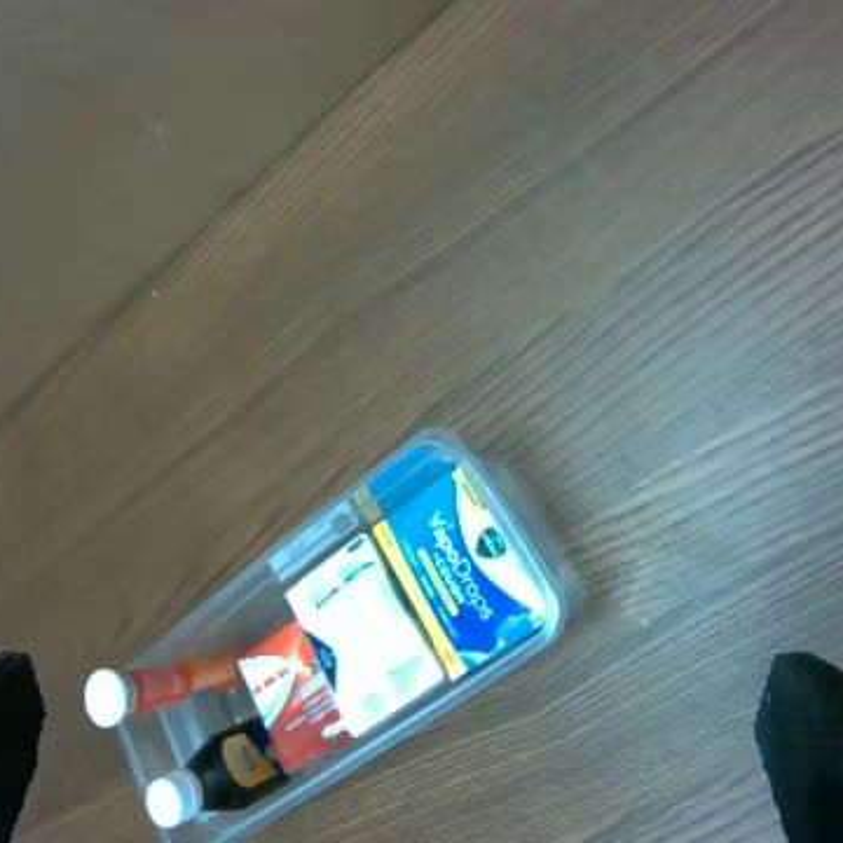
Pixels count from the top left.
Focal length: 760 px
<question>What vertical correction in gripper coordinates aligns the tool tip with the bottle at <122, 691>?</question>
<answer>down 0.277 meters</answer>
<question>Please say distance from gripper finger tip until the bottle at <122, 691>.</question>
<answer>0.429 meters</answer>
